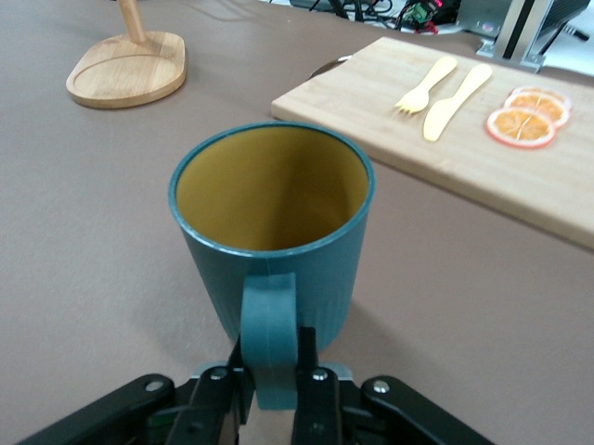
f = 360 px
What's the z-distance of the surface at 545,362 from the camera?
From the viewpoint of this photo, the surface at 545,362 is 19.9 cm away.
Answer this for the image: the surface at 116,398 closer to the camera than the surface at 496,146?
Yes.
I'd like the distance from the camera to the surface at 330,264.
The distance from the camera to the surface at 330,264 is 13.5 cm.
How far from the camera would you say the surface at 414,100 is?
The surface at 414,100 lies at roughly 36.0 cm from the camera.
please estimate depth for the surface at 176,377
As far as I can tell, the surface at 176,377 is 19.5 cm from the camera.
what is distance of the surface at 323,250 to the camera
The camera sees the surface at 323,250 at a depth of 12.6 cm.
